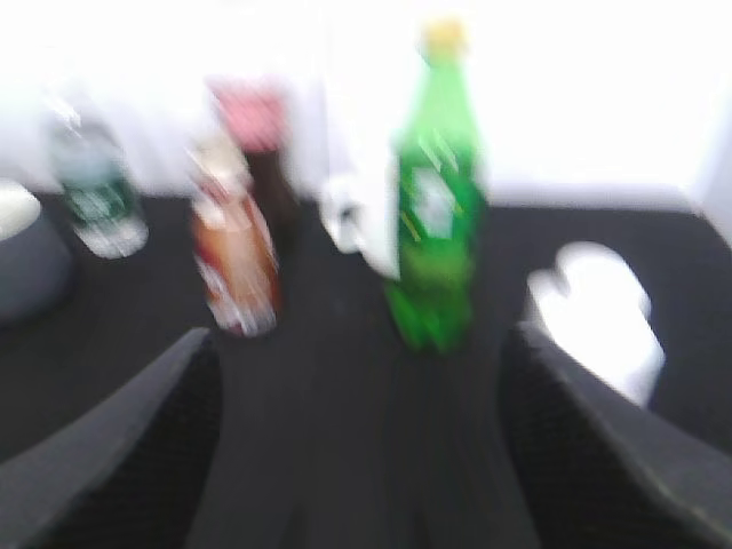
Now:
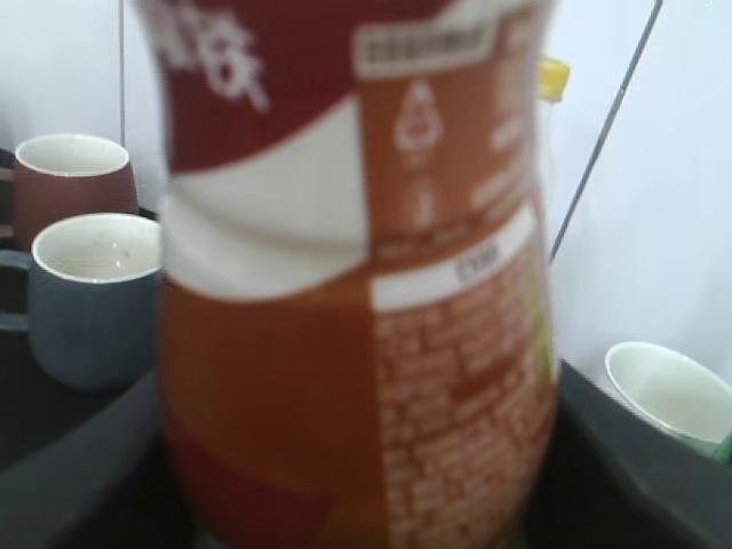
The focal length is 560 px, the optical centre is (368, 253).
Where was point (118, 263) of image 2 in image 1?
out of view
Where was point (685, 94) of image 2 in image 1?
out of view
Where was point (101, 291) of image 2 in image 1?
out of view
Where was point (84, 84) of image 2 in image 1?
out of view
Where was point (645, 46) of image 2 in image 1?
out of view
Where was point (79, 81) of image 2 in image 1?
out of view
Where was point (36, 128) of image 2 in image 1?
out of view
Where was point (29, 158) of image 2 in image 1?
out of view
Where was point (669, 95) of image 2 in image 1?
out of view
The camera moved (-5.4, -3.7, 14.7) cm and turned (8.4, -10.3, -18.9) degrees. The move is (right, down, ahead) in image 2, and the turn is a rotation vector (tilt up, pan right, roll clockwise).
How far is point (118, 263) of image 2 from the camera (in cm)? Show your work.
In image 1: out of view, so can't triangulate
Estimated depth ≈ 36.4 cm
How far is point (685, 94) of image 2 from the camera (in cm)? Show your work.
In image 1: out of view, so can't triangulate
Estimated depth ≈ 36.6 cm
